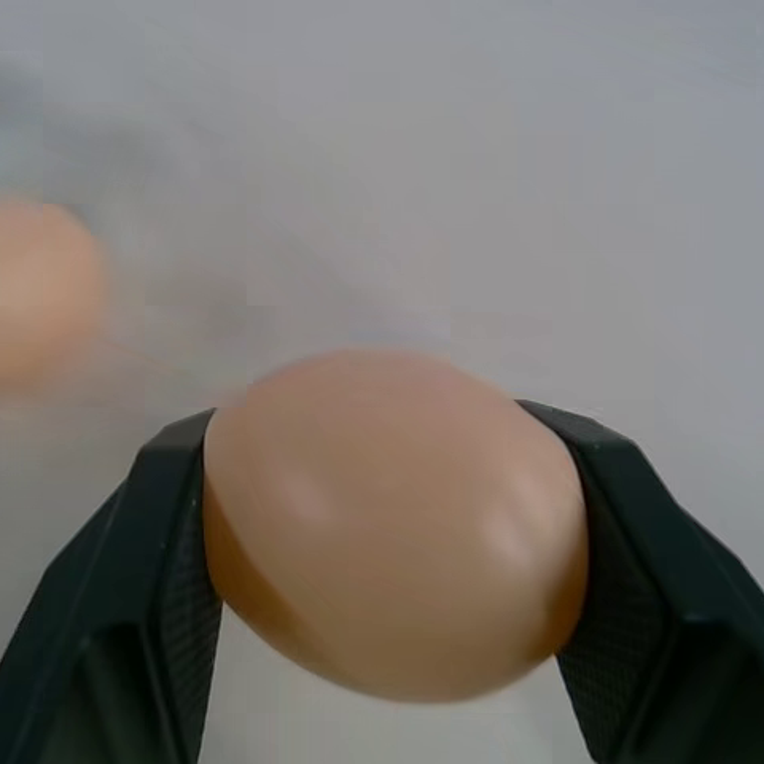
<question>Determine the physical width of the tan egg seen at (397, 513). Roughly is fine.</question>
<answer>About 4 cm</answer>
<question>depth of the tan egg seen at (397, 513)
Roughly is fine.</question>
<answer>About 7 cm</answer>
